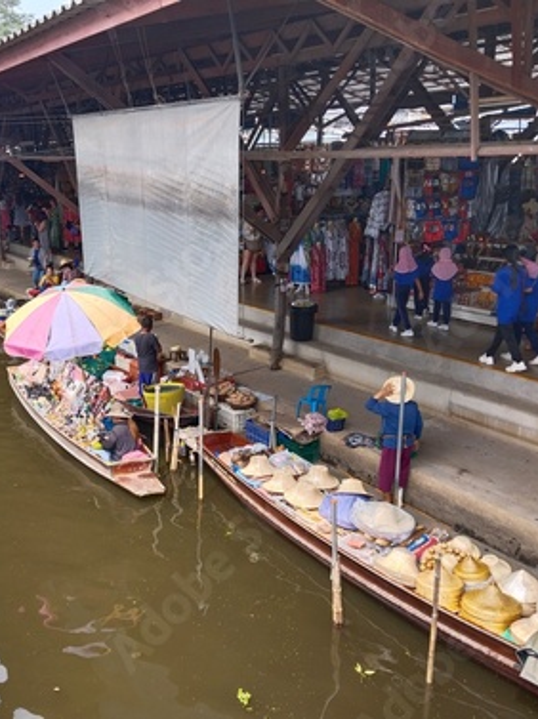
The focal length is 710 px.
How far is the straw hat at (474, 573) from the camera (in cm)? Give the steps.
Endpoints: (452, 571), (490, 571)
Real span: about 32.6 cm
Apparent span = 490 - 452 = 38 px
Depth = focal length * real span / apparent span = 710 * 32.6 / 38 = 609.1 cm
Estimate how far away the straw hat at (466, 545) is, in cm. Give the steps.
Endpoints: (447, 544), (479, 549)
Real span: about 29.2 cm
Apparent span = sqrt((479 - 447)^2 + (549 - 544)^2) = 32 px
Depth = focal length * real span / apparent span = 710 * 29.2 / 32 = 647.9 cm
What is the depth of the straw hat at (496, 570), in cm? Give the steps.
Endpoints: (485, 554), (504, 578)
Real span: about 27.8 cm
Apparent span = sqrt((504 - 485)^2 + (578 - 554)^2) = 31 px
Depth = focal length * real span / apparent span = 710 * 27.8 / 31 = 636.7 cm
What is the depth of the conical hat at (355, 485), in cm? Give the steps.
Endpoints: (335, 489), (371, 494)
Real span: about 38.2 cm
Apparent span = sqrt((371 - 335)^2 + (494 - 489)^2) = 36 px
Depth = focal length * real span / apparent span = 710 * 38.2 / 36 = 753.4 cm
